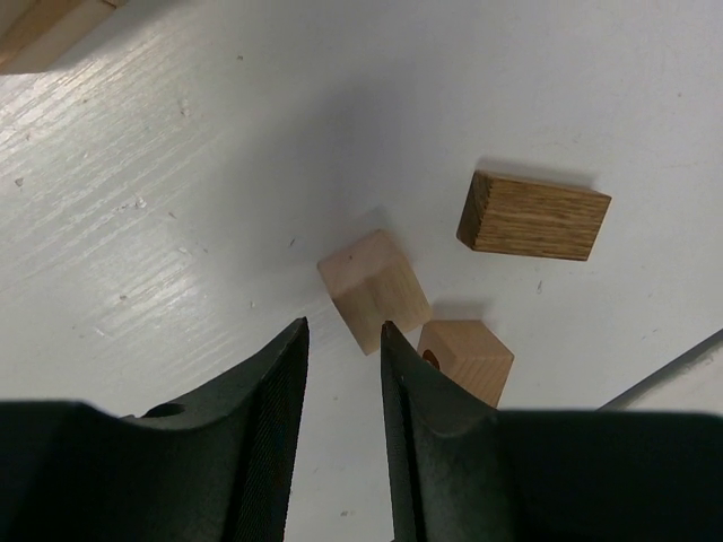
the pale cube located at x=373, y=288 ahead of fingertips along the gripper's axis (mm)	9
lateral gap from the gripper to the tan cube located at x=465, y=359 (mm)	right: 49
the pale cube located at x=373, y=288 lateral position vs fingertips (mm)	right: 10
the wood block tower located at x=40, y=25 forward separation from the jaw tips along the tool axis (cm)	2.3
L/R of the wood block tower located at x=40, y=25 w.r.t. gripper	left
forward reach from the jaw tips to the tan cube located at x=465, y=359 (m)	0.007
